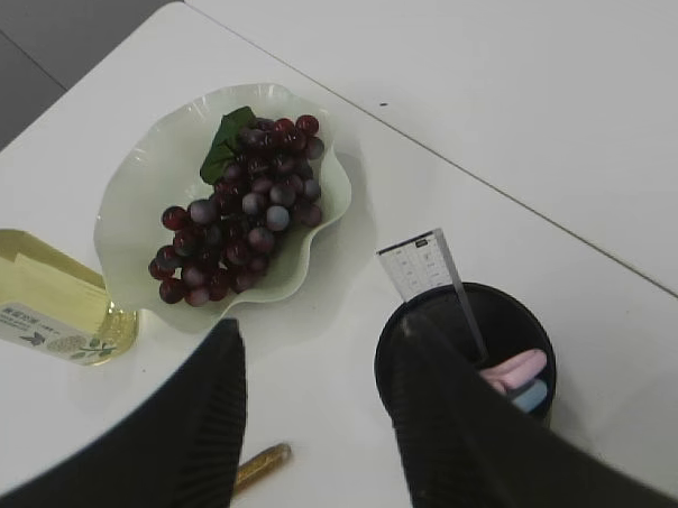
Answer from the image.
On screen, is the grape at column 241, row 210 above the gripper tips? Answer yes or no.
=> Yes.
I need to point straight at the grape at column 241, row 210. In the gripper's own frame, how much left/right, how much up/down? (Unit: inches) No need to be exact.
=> Aligning the claw with the grape at column 241, row 210 in gripper coordinates takes 2 in to the left and 4 in down.
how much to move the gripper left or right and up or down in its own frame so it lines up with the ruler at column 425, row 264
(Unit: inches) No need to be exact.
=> In the end effector's frame, pointing the fingers straight at the ruler at column 425, row 264 calls for a shift of 2 in to the right and 2 in down.
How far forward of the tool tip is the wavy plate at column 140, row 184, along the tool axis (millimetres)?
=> Roughly 358 mm ahead of the tips.
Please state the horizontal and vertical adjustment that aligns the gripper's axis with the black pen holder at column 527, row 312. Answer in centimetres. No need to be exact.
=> Go 10 cm to the right and 8 cm down.
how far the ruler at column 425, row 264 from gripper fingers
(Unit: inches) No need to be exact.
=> 6 in in a straight line.
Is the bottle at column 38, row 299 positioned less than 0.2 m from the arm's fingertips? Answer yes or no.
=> No
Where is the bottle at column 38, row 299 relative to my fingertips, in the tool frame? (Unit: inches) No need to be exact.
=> The fingertips will meet the bottle at column 38, row 299 after a gripper-frame move of 7 in to the left, 5 in down and 9 in forward.
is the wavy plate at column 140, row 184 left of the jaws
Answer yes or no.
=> Yes
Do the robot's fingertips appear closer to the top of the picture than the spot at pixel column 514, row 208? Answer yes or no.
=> No.
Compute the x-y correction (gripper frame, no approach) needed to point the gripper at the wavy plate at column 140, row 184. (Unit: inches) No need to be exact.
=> The in-plane displacement from the gripper axis to the wavy plate at column 140, row 184 amounts to 6 in to the left and 4 in down.
